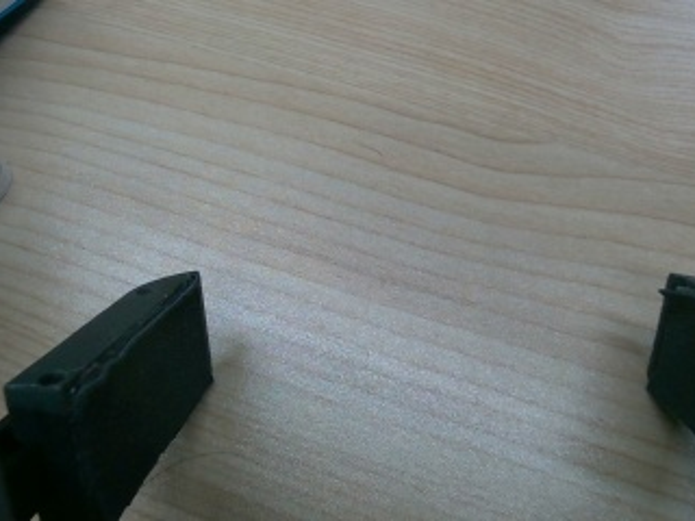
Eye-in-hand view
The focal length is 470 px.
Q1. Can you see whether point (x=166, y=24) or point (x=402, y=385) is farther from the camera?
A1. Point (x=166, y=24)

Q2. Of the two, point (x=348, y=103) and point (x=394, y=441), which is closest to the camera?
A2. Point (x=394, y=441)

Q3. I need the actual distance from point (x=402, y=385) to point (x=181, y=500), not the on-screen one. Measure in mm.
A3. 47 mm

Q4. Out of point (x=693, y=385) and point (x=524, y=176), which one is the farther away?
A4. Point (x=524, y=176)

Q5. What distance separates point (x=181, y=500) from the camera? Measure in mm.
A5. 90 mm

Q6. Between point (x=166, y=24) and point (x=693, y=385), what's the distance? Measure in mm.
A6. 166 mm

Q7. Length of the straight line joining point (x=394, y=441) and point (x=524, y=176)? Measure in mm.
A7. 71 mm

